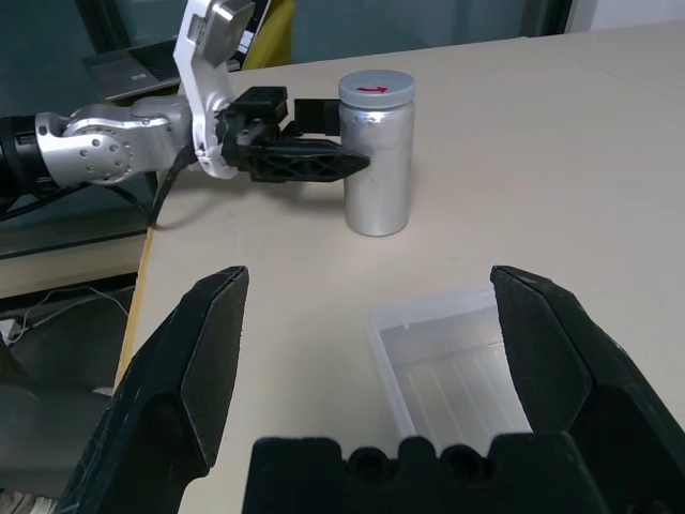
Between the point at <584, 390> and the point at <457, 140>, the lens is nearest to the point at <584, 390>.
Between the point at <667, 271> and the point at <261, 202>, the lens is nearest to the point at <667, 271>.
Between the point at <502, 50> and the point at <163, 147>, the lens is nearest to the point at <163, 147>.
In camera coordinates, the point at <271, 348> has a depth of 25.0 centimetres.
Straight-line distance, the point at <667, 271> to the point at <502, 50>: 61.9 centimetres.
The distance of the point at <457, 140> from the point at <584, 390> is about 42.5 centimetres.
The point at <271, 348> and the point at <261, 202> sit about 17.3 centimetres from each other.
